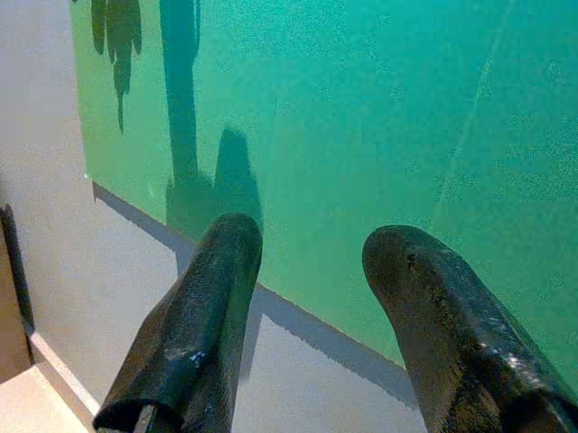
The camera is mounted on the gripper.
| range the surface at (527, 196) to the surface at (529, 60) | 2.3 inches |
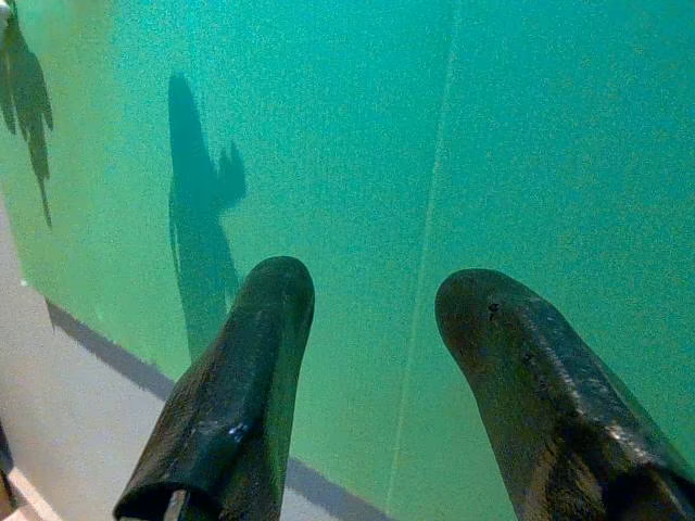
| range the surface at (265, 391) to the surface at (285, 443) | 0.7 inches |
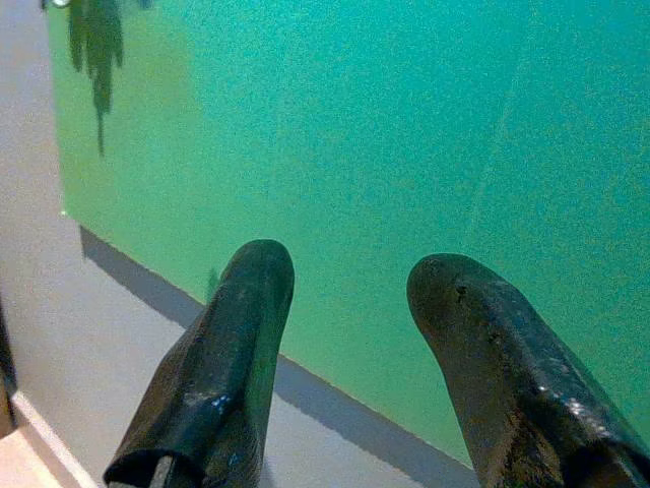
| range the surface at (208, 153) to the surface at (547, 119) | 7.7 inches |
